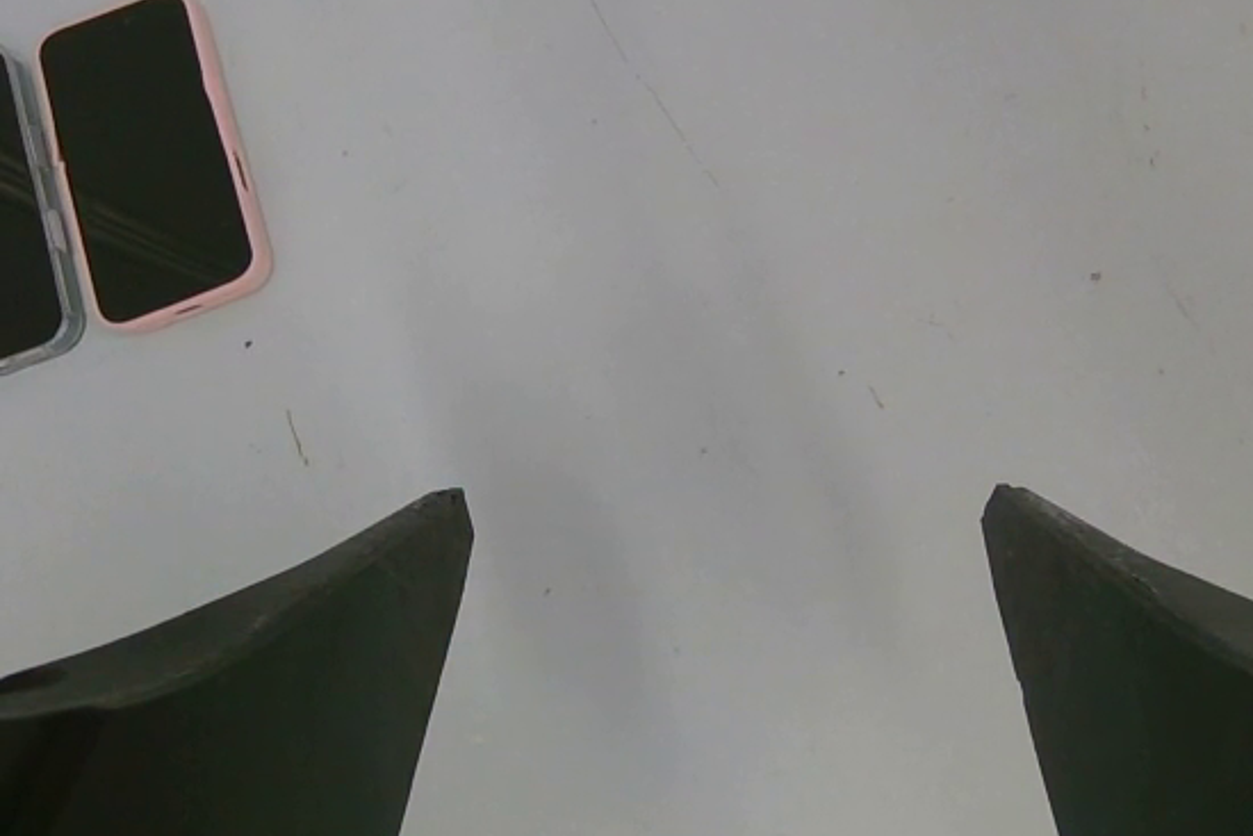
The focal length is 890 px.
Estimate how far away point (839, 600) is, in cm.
34.8
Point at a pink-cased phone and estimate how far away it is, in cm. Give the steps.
Location: (260, 267)
Edges: (58, 187), (240, 137)
Span in the image = √((240 - 58)² + (187 - 137)²) = 189 px
Physical span ≈ 8.2 cm
Depth = focal length × physical span / span in the image = 890 × 8.2 / 189 = 38.6 cm
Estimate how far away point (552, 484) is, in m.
0.361
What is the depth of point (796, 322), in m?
0.369
